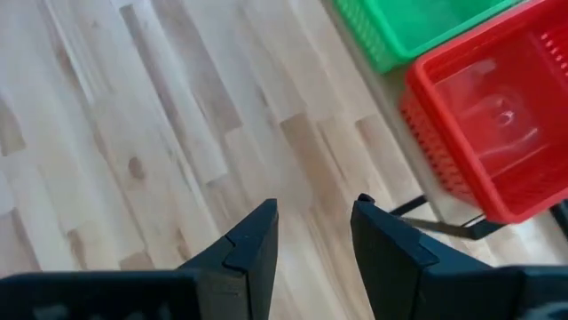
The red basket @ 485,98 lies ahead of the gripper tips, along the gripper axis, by 14.3 cm.
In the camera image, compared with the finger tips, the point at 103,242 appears lower.
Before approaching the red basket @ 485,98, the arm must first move 15.2 cm right and 2.2 cm up.
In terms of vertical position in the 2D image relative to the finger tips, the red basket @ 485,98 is further up.
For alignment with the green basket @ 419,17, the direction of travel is right.
